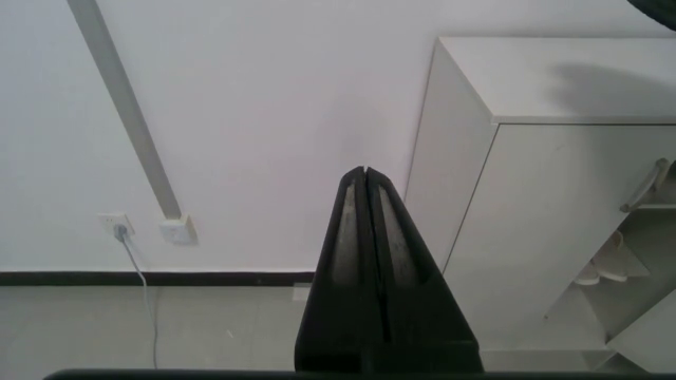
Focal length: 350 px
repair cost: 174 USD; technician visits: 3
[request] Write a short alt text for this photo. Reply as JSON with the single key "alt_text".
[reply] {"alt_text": "A black gripper in front of a white wall, with a white cabinet on the right and a cable plugged in on the left"}
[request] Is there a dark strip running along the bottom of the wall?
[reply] Yes, a dark strip runs along the bottom of the wall.
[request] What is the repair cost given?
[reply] The repair cost given is 174 USD.
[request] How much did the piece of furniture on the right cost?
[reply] The photo doesn't show what it cost, so I can't tell.
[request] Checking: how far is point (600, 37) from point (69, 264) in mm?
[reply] 1246 mm.
